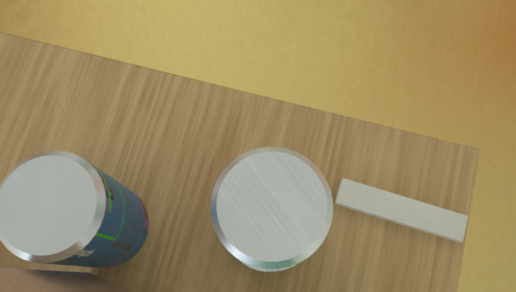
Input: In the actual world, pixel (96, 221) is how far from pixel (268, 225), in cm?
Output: 10
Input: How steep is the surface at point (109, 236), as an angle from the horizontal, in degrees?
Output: 90
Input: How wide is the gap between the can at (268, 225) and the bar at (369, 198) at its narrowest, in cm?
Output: 2
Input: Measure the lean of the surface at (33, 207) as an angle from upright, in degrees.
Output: 90
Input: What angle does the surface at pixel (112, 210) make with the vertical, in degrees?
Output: 0
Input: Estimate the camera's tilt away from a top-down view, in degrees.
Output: 15
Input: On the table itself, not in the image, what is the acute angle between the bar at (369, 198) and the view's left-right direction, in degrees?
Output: 18
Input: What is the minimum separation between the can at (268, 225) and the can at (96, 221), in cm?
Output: 6
